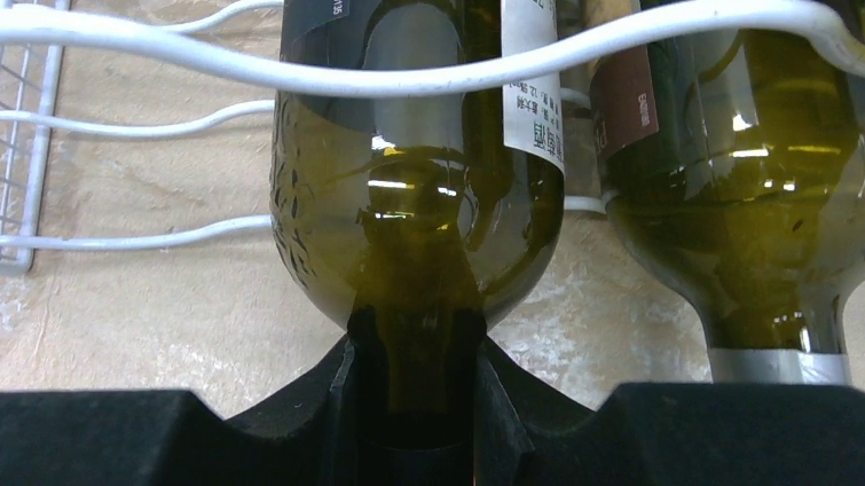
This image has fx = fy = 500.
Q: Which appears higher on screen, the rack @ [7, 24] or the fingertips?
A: The rack @ [7, 24] is higher in the picture.
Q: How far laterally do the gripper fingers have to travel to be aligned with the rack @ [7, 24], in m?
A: Approximately 0.049 m left.
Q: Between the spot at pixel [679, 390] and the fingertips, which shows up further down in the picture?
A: In the picture, the spot at pixel [679, 390] appears further down.
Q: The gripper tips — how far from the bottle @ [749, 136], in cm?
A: 9.9 cm away.
